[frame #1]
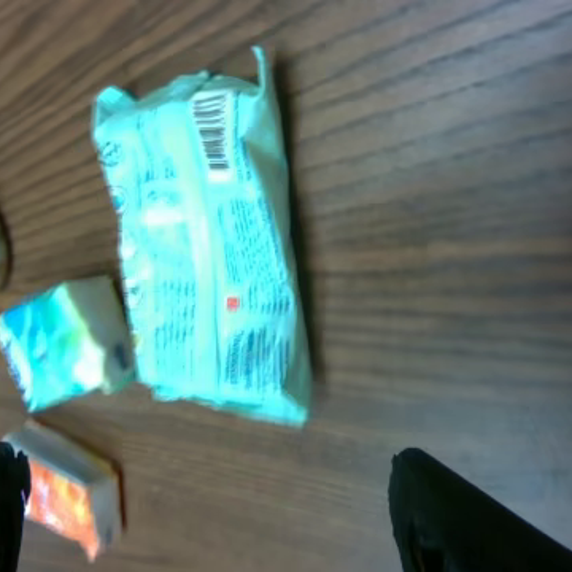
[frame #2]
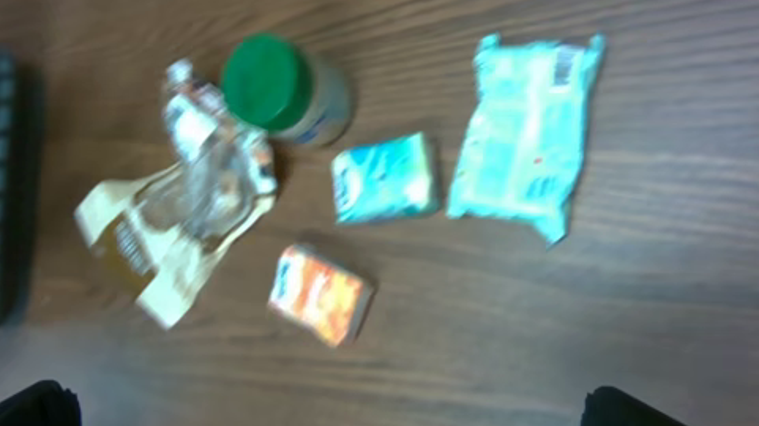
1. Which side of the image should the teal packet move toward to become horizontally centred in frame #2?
left
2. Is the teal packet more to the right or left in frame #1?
left
